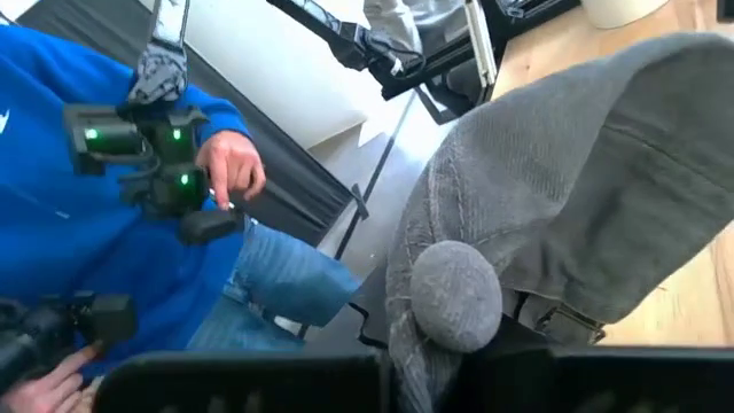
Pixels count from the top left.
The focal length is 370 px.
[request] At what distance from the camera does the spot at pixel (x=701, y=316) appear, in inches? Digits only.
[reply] 9
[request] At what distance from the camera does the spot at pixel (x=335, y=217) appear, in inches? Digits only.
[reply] 97
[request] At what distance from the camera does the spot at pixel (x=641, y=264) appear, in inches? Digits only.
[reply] 5
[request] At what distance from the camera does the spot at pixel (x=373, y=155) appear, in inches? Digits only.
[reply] 108
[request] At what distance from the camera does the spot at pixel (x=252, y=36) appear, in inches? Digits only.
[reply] 108
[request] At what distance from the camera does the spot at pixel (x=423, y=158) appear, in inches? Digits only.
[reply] 87
